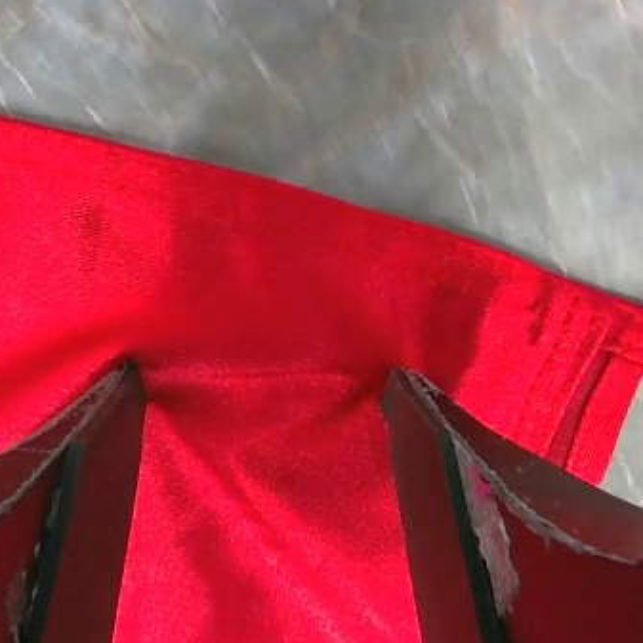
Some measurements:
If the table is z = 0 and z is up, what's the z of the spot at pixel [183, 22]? Approx. 0.0 inches
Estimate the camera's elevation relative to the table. Approx. 5.5 inches
